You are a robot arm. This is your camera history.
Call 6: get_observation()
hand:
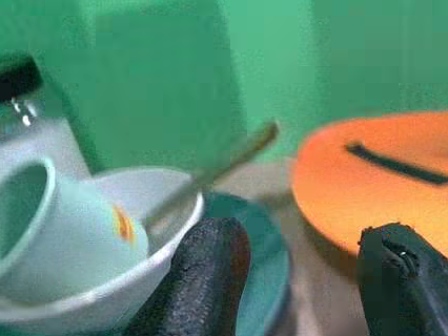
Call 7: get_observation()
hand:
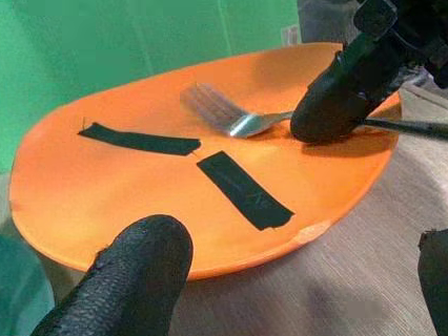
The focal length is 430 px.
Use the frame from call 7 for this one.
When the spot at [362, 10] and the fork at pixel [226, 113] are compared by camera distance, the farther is the fork at pixel [226, 113].
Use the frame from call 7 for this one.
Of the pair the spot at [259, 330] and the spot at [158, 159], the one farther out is the spot at [158, 159].
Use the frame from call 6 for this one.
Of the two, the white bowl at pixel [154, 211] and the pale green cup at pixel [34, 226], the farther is the white bowl.
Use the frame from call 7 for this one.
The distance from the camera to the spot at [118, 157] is 259 mm.
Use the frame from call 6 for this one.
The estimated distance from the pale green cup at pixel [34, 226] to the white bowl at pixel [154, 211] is 91 mm.
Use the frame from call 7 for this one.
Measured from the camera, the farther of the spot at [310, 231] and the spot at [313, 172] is the spot at [313, 172].
